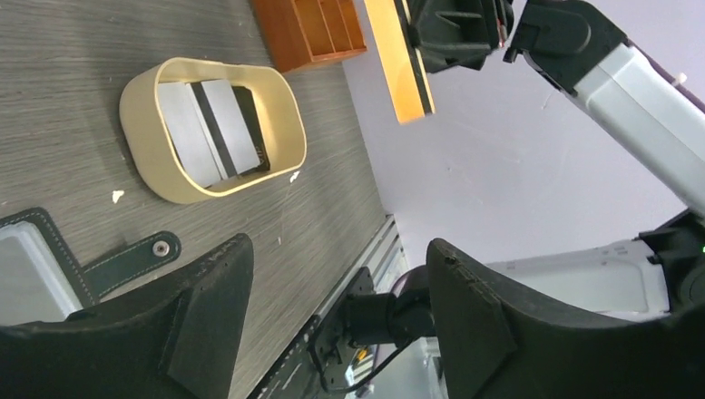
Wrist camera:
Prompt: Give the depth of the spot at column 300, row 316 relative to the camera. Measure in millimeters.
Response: The depth is 421 mm.

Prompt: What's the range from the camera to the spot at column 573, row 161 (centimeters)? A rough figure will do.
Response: 65 cm or so.

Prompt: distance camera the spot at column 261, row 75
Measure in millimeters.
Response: Close to 380 mm.

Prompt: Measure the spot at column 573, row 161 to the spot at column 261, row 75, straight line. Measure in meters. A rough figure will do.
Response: Estimated: 0.53 m.

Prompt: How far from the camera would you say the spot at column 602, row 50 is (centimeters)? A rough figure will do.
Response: Looks like 31 cm.

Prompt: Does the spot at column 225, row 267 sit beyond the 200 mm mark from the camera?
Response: No.

